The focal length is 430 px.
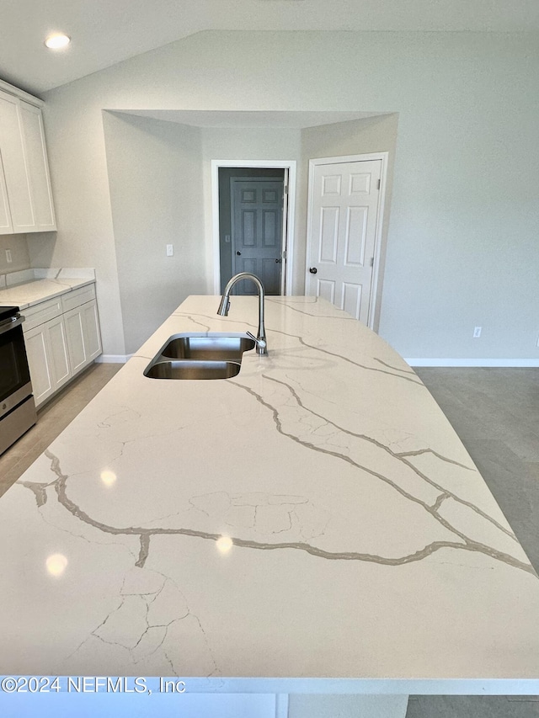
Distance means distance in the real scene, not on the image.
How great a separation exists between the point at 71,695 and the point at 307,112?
4.08 metres

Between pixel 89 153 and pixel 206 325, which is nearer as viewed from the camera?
pixel 206 325

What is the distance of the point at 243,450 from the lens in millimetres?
1089

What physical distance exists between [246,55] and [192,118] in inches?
29.2

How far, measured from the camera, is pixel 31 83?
3.45 m

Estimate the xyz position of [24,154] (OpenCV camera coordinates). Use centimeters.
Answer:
(-196, -164, 343)

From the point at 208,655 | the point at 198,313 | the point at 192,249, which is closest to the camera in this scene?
the point at 208,655

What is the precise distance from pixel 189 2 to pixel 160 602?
12.2ft

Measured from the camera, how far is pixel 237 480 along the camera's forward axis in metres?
0.97

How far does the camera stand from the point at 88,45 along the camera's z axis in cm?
316

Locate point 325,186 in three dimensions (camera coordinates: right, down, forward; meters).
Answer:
(0.58, -1.79, 4.42)

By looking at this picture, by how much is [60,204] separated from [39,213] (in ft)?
1.05

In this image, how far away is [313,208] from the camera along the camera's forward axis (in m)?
4.54

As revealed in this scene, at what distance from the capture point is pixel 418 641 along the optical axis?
63cm

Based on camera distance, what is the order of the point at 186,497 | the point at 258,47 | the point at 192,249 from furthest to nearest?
the point at 192,249 > the point at 258,47 > the point at 186,497

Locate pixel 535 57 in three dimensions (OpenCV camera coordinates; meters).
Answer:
(2.25, -2.55, 3.61)

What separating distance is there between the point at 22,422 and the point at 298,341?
6.72ft

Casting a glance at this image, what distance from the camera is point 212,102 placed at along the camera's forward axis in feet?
12.0

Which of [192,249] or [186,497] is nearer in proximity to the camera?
[186,497]

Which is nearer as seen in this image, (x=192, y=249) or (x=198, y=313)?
(x=198, y=313)

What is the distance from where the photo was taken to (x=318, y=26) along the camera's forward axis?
3436 mm

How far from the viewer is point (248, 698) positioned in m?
0.71

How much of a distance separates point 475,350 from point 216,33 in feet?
12.3
